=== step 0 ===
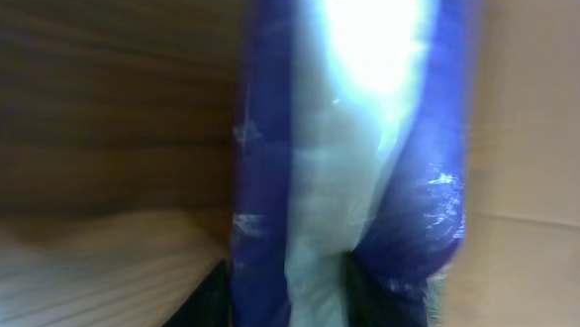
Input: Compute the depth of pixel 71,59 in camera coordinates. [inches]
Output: 4 inches
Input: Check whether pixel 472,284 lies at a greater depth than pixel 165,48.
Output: yes
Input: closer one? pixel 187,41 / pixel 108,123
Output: pixel 108,123
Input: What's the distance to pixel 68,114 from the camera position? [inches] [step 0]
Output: 4 inches
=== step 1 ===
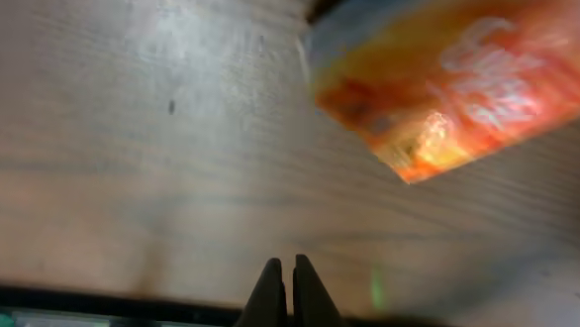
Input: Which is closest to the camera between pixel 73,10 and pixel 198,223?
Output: pixel 73,10
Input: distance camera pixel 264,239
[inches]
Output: 8 inches
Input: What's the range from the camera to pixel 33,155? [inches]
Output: 5 inches
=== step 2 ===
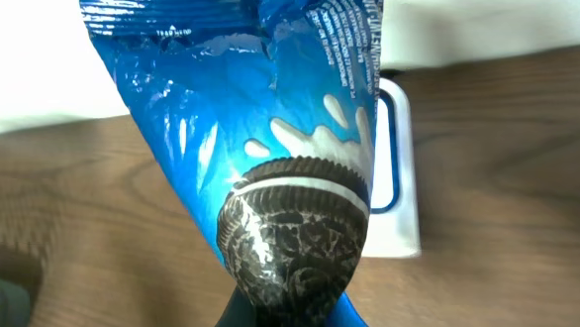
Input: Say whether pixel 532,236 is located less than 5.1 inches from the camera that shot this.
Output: no
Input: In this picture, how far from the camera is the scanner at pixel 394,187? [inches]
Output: 8 inches
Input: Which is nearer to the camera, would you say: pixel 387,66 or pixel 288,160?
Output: pixel 288,160
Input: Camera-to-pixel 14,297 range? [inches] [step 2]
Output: 16 inches
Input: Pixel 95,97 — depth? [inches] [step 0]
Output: 4 inches
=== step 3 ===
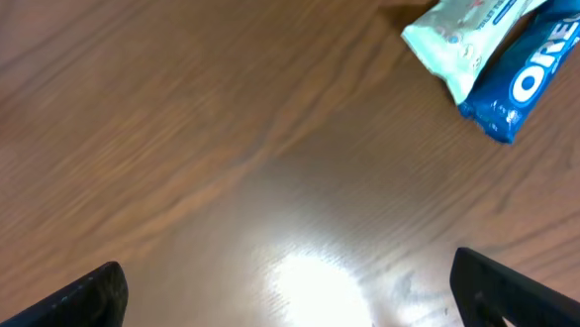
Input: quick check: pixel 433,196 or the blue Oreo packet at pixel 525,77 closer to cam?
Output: the blue Oreo packet at pixel 525,77
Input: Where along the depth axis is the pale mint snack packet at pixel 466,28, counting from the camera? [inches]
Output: 11 inches
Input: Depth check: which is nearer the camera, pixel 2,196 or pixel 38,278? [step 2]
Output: pixel 38,278
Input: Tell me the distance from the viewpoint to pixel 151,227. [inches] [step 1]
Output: 7 inches
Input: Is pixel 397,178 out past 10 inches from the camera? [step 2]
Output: no
